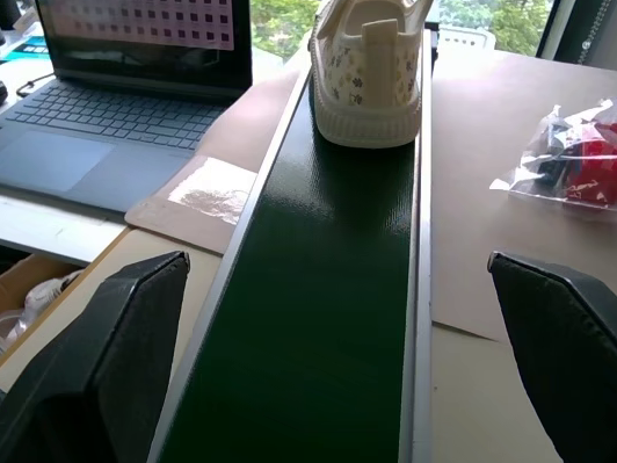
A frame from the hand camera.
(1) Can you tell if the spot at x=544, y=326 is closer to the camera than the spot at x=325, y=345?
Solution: Yes.
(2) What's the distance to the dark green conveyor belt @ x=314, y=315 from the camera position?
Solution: 18.5 cm.
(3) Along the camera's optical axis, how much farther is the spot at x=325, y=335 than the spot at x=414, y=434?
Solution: 2.7 cm.
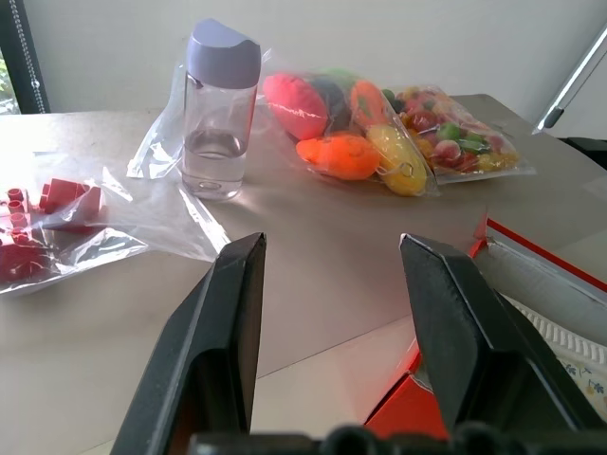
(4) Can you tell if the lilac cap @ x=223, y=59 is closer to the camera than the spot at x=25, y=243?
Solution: No.
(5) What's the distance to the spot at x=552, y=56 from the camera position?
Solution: 96.9 cm.
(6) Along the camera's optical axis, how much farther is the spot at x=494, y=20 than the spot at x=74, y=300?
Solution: 55.5 cm.
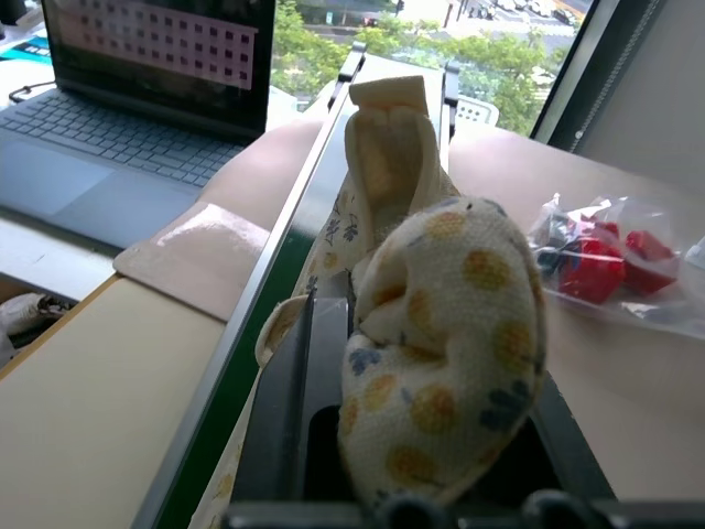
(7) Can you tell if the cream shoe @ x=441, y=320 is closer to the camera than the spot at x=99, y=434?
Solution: Yes.
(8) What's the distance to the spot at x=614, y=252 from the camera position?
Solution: 31.5 cm.
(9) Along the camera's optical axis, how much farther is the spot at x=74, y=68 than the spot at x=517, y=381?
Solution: 49.5 cm.
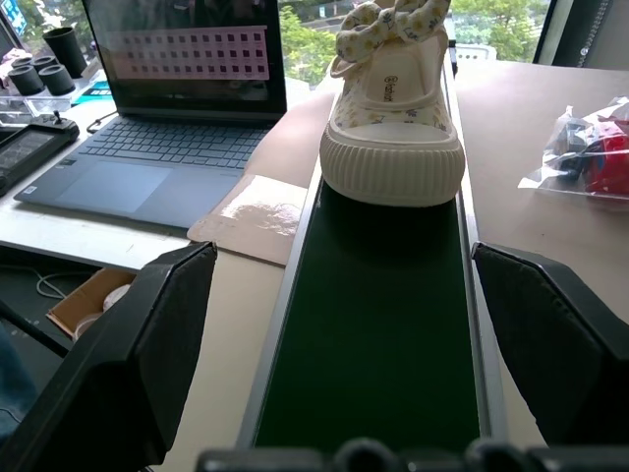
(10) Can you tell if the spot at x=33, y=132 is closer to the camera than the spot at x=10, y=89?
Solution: Yes.
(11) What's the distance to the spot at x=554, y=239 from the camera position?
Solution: 26.6 cm.
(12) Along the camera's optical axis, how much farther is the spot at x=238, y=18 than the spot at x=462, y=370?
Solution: 33.4 cm.
